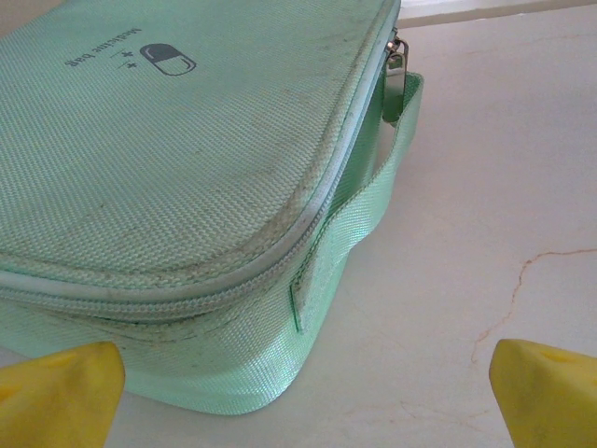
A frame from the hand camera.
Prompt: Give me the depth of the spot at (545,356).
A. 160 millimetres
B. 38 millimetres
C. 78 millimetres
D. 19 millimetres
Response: C

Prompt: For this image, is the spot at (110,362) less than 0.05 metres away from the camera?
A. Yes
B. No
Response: B

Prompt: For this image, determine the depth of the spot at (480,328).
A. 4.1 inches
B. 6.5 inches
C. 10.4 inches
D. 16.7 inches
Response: B

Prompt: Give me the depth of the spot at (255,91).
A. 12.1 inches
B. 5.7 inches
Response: B

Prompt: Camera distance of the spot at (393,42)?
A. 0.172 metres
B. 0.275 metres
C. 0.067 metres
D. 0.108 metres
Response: A

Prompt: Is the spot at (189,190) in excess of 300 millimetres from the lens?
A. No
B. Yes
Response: A

